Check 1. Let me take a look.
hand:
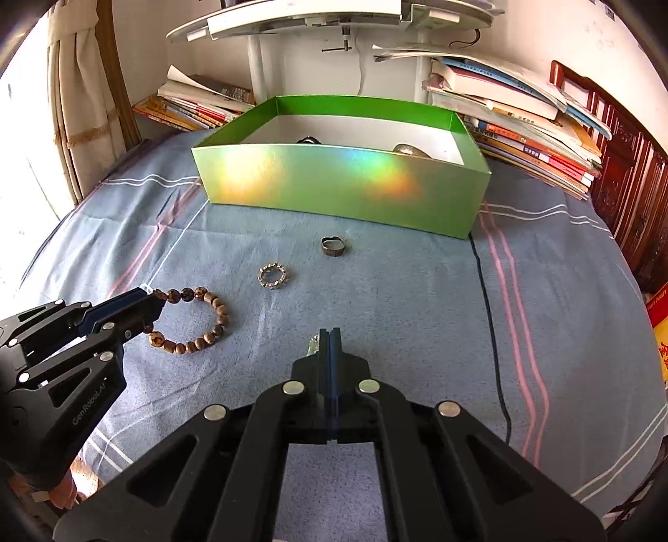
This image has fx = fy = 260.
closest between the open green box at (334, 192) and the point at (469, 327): point at (469, 327)
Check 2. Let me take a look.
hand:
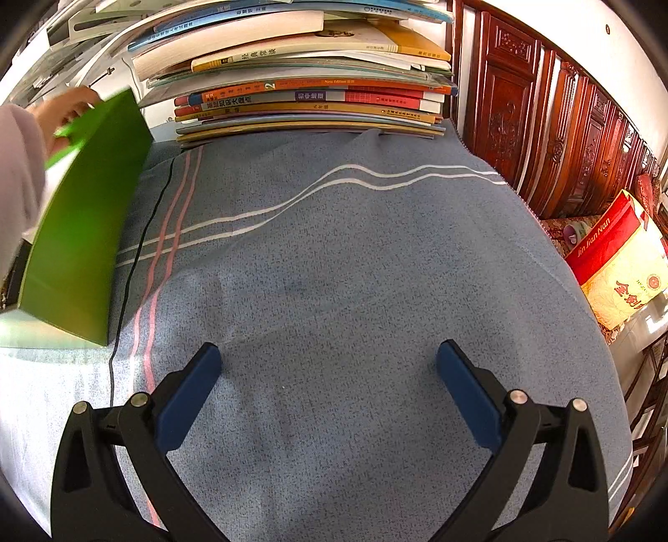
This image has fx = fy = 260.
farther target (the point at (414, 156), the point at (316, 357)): point at (414, 156)
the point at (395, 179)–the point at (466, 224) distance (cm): 6.2
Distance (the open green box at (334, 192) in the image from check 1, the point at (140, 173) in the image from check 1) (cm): 40.7
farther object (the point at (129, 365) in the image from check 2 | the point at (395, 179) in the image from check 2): point at (395, 179) in the image from check 2
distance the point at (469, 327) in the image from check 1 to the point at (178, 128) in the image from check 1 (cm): 65.5
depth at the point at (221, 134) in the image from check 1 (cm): 24.6
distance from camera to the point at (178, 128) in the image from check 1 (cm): 45.4
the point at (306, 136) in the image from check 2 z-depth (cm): 20.9
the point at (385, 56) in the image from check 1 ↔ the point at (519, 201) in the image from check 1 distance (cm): 25.1
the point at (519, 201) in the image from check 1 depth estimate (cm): 25.0
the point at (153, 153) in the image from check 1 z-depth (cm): 42.1
